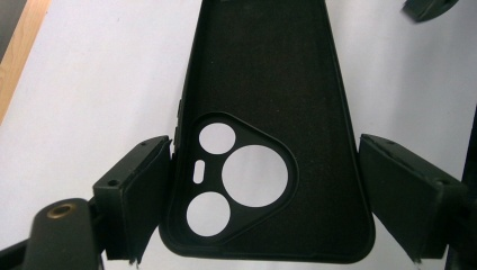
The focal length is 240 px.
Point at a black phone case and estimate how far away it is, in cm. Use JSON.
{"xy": [263, 86], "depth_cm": 11.5}
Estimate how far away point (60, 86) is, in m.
0.309
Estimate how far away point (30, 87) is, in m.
0.324
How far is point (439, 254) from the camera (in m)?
0.059
